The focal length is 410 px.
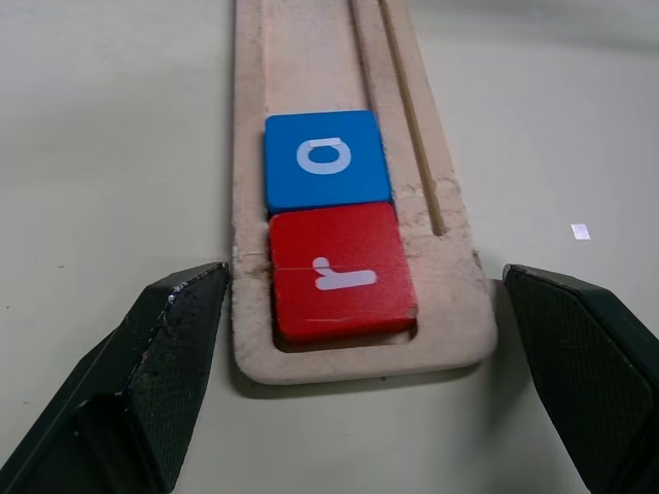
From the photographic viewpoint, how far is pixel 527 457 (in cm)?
8.6

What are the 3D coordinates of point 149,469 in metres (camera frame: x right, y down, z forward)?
(-0.028, 0.036, 0.065)

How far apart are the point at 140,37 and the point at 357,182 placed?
10.1cm

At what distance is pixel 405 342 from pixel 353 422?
0.021 m

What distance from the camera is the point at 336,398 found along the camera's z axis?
9.0 cm

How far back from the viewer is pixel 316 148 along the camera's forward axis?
0.107 metres

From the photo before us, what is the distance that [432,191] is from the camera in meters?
0.110

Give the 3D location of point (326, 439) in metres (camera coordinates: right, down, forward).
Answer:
(0.000, 0.041, 0.086)

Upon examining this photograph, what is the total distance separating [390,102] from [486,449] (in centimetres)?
9.9

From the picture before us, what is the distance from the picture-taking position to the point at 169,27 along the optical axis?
0.475 ft

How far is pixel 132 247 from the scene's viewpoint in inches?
4.15

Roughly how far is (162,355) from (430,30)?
0.143m

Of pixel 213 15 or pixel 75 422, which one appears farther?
pixel 213 15

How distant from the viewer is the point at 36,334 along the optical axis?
95 millimetres

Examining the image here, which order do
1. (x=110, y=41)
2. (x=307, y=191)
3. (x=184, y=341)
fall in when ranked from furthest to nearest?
(x=110, y=41), (x=307, y=191), (x=184, y=341)

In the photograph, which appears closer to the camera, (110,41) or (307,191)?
(307,191)

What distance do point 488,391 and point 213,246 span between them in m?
0.075

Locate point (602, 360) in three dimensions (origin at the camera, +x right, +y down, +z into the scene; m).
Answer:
(0.045, 0.018, 0.066)

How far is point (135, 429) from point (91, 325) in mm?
46

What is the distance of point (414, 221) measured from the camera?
106 mm

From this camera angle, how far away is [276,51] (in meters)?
0.140

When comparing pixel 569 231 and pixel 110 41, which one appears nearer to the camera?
pixel 569 231

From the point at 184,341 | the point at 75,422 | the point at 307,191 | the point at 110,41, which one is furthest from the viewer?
the point at 110,41
